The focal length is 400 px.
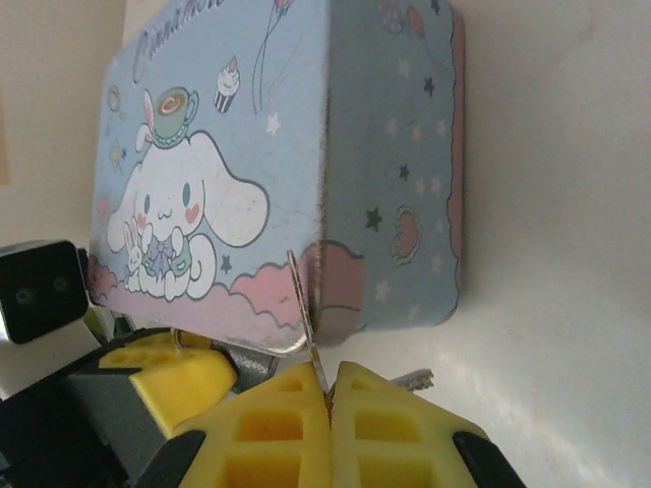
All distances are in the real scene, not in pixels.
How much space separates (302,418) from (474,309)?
9.8 centimetres

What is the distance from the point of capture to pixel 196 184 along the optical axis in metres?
0.13

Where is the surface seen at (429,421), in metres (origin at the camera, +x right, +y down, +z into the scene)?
(0.018, 0.030, 0.067)

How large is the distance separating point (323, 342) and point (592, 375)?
0.281ft

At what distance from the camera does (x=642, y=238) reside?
109 mm

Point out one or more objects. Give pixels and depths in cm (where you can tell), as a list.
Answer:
- key (303, 305): 8.8 cm
- padlock (247, 362)

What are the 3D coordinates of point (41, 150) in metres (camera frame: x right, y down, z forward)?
(-0.401, -0.130, 0.563)

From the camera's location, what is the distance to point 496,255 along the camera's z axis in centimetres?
14.1

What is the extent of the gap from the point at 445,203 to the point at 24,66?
2.005 ft

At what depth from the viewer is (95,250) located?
0.654ft

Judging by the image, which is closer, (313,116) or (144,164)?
(313,116)

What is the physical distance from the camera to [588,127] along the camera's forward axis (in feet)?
0.39

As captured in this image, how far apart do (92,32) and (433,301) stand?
2.027ft

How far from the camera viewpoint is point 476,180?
0.480 ft

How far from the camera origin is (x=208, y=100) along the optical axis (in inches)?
5.18

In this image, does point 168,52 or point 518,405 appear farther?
point 168,52

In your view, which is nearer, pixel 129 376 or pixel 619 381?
pixel 619 381

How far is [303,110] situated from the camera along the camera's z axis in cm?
9.8
